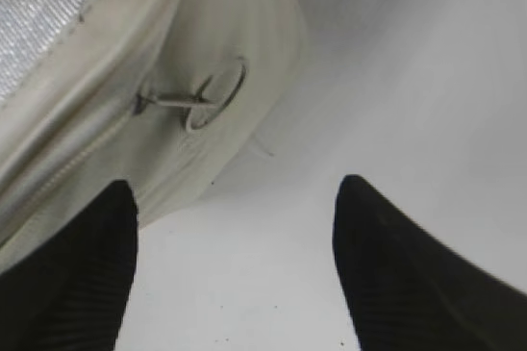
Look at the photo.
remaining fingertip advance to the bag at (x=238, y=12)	5cm
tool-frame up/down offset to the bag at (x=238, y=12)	up: 4cm
